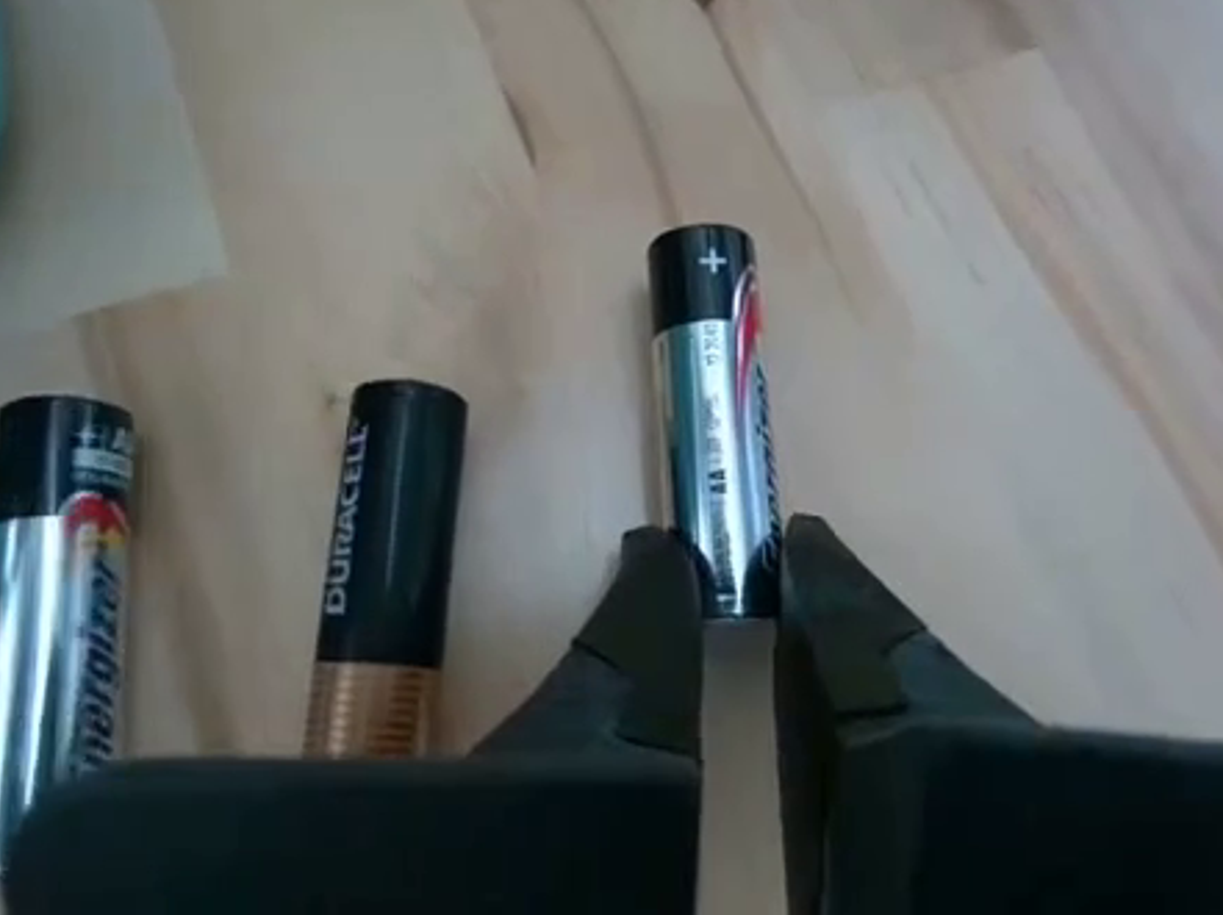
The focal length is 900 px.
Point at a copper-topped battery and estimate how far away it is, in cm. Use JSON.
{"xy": [384, 605], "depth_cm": 9.7}
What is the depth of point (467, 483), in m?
0.114
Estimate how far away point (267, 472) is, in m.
0.112
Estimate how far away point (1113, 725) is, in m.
0.113
